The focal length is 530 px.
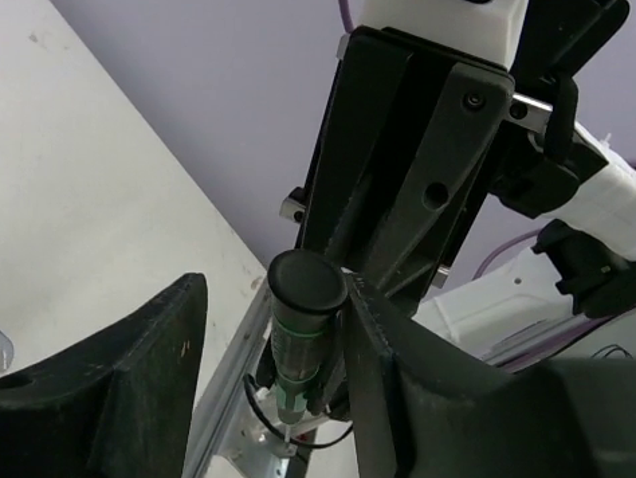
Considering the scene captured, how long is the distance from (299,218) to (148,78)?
643mm

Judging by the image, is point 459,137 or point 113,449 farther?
point 459,137

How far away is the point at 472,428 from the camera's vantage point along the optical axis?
4.8cm

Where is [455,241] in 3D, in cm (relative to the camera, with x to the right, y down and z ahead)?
(5.5, 0.1, 21.4)

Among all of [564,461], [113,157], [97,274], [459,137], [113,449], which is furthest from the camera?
[113,157]

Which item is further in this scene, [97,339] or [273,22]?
[273,22]

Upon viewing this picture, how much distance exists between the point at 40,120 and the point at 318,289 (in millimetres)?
551

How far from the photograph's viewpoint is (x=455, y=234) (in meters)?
0.211

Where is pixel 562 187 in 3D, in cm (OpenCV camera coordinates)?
(13.4, -2.8, 29.1)

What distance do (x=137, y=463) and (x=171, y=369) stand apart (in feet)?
0.080

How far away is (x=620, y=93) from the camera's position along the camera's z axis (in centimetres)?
68.7

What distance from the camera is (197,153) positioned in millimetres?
811

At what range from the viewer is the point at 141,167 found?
0.681 metres

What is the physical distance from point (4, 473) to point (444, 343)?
69 millimetres

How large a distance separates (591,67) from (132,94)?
25.47 inches

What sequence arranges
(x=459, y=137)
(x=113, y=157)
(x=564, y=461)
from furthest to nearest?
(x=113, y=157) > (x=459, y=137) > (x=564, y=461)

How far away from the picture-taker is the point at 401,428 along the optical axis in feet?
0.223

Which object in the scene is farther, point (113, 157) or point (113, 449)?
point (113, 157)

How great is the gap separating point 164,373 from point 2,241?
0.409 metres

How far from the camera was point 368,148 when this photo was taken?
0.179 m

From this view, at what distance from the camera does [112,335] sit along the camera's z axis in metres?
0.096

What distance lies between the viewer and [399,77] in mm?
175

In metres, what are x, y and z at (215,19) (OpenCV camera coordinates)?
(-0.148, -0.316, 0.739)
